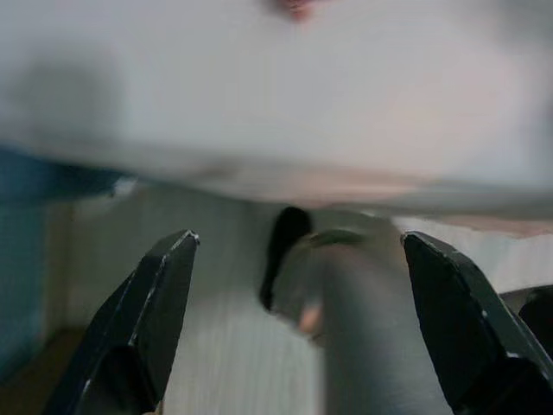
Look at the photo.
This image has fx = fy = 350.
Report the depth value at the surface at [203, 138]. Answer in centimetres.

The depth is 19.2 cm.

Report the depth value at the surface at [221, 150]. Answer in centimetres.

19.3 cm, roughly.

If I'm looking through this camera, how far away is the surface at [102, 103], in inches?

Approximately 7.6 in.

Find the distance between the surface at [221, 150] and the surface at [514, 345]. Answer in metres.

Close to 0.159 m.

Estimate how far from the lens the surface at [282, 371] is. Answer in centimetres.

I'd estimate 65.9 cm.

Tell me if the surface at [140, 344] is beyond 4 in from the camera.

No

